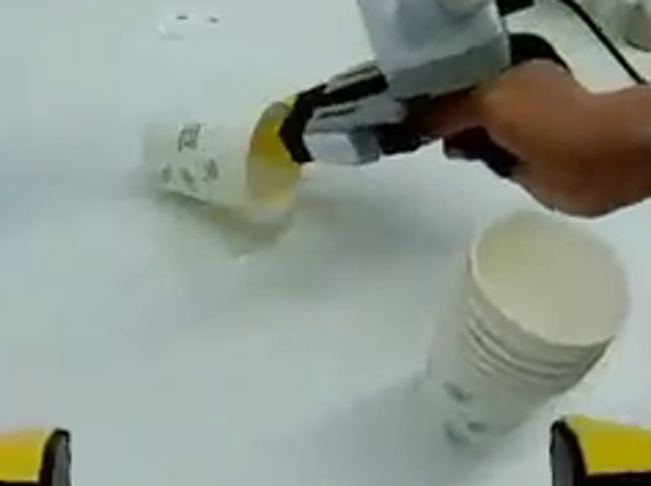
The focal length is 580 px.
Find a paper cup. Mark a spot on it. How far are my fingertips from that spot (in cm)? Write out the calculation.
Where the fingertips would meet: pixel (293, 386), depth ≈ 12.4 cm
Paper cup: pixel (226, 163), depth ≈ 34.7 cm
Forward = object depth - fingertip depth = 34.7 - 12.4 = 22.3 cm
Right of the fingertips ≈ -4.4 cm
Down from the fingertips ≈ -5.0 cm
Total distance = sqrt(forward^2 + right^2 + down^2) = sqrt(22.3^2 + (-4.4)^2 + (-5.0)^2) = 23.3 cm
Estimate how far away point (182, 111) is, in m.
0.471
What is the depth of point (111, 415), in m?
0.259
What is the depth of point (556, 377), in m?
0.200
